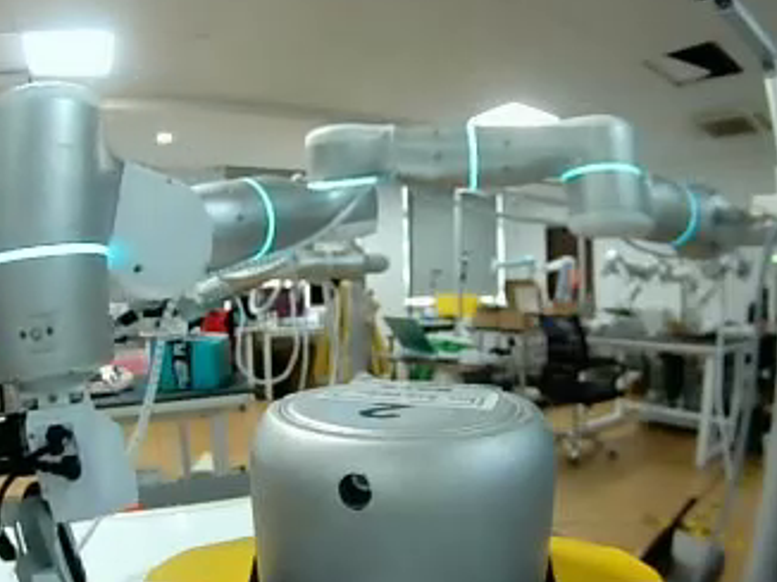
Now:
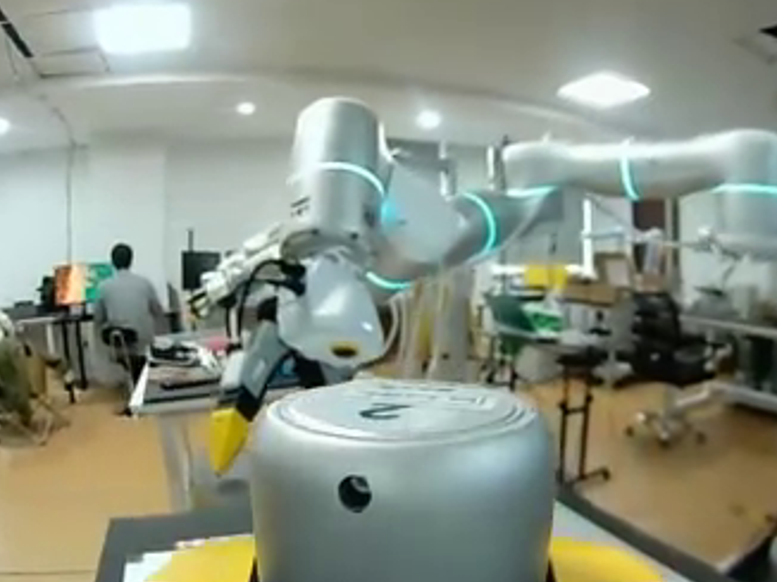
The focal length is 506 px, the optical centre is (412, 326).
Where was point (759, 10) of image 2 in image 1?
[659, 33]
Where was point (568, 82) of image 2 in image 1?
[483, 110]
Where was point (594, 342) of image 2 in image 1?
[494, 361]
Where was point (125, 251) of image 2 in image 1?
hidden
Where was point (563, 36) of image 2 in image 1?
[472, 66]
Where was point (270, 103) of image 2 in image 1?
[188, 133]
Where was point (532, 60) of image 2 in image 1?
[443, 91]
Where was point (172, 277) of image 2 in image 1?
hidden
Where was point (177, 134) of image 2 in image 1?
hidden
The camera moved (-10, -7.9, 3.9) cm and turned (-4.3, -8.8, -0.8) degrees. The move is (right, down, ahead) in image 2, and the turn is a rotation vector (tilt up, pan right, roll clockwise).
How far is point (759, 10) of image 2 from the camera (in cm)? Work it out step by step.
In image 1: (659, 33)
Lens distortion: too large to triangulate
Depth ≈ 194.6 cm
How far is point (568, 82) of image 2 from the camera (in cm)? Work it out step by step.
In image 1: (483, 110)
Lens distortion: too large to triangulate
Depth ≈ 370.2 cm
